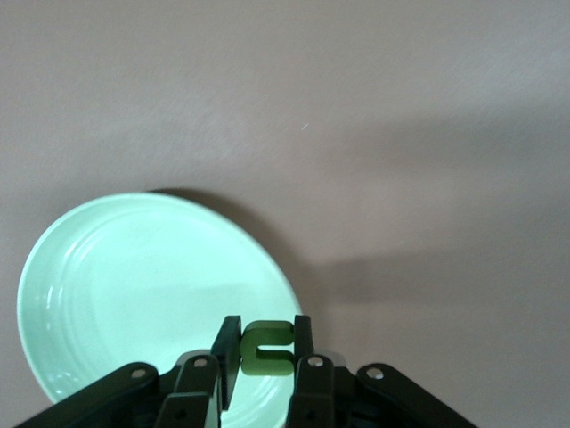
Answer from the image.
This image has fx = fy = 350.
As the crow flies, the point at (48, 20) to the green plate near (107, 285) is 18 cm.
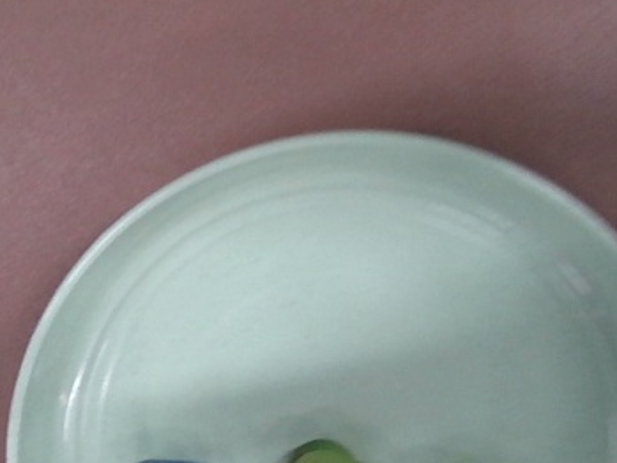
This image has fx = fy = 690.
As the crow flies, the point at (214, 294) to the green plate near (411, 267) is 6 cm.
